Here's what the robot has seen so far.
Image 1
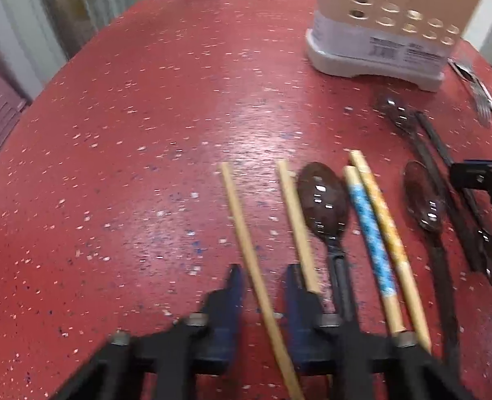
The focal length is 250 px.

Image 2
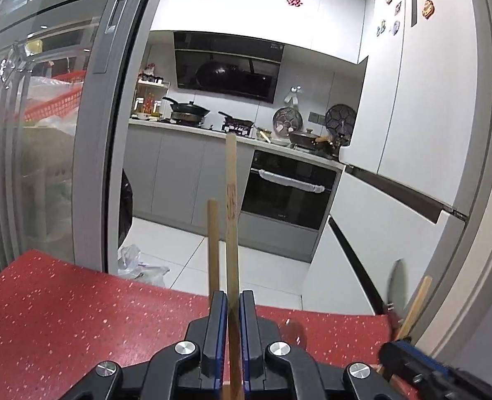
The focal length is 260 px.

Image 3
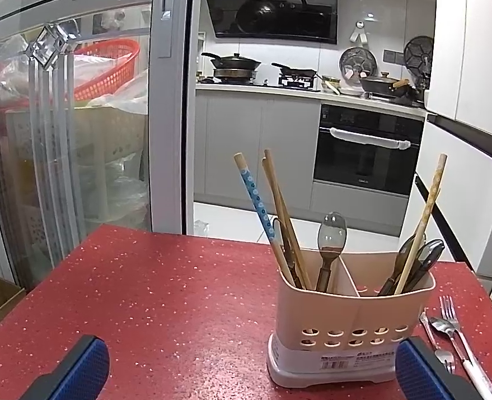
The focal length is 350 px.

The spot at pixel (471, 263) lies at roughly 25 inches from the camera.
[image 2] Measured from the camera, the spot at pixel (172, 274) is 54 inches away.
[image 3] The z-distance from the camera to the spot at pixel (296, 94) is 75 inches.
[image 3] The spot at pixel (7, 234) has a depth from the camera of 36 inches.
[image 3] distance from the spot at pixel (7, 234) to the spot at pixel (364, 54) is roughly 90 inches
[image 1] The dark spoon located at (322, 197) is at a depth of 6 inches.
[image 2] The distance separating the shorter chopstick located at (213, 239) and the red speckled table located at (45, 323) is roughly 12 inches.
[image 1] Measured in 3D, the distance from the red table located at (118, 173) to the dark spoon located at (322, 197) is 6 inches.
